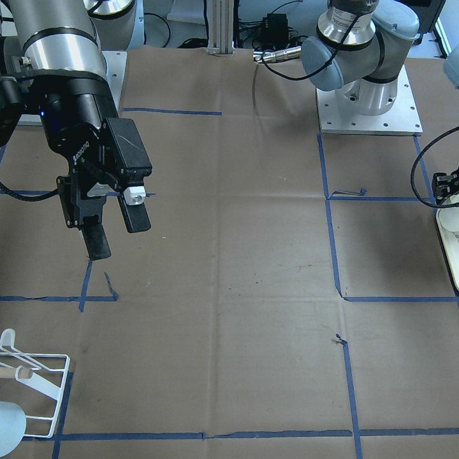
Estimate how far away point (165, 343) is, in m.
0.80
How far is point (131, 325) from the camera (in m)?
0.82
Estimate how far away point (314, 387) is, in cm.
77.8
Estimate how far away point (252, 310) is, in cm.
84.6
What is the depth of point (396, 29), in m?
0.91
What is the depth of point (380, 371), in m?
0.80
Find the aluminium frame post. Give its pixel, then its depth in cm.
(220, 13), 109.2 cm
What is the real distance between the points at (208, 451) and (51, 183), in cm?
63.8
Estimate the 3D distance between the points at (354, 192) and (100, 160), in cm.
67.6
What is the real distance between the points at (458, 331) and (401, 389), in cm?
16.4
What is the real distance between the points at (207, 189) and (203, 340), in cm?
33.9
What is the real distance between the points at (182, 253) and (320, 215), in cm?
30.7
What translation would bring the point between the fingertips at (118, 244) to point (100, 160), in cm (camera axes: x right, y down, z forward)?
-1.3, -8.2, -1.7
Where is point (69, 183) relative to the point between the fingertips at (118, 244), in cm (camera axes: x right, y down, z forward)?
-7.0, -6.7, 4.8
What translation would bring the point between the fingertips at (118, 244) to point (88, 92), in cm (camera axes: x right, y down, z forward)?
-2.8, -15.0, -0.7
